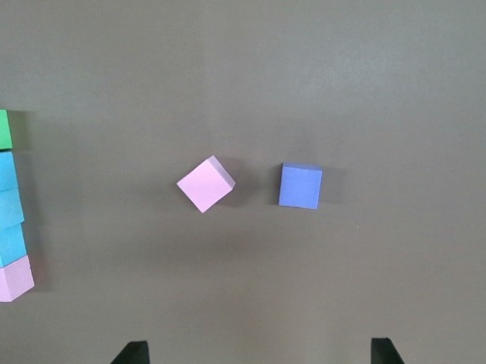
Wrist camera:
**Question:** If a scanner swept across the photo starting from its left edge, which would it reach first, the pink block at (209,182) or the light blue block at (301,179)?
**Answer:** the pink block

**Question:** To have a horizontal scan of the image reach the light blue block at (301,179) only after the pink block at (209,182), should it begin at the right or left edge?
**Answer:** left

